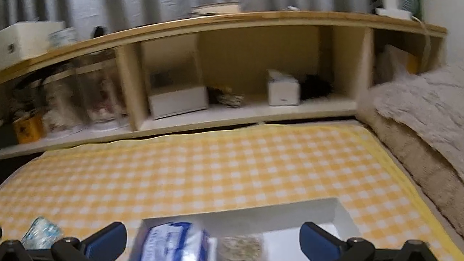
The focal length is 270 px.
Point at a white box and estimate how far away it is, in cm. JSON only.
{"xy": [188, 100], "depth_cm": 80.3}
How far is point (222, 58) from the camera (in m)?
0.873
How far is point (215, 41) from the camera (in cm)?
84.4
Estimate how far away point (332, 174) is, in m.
0.512
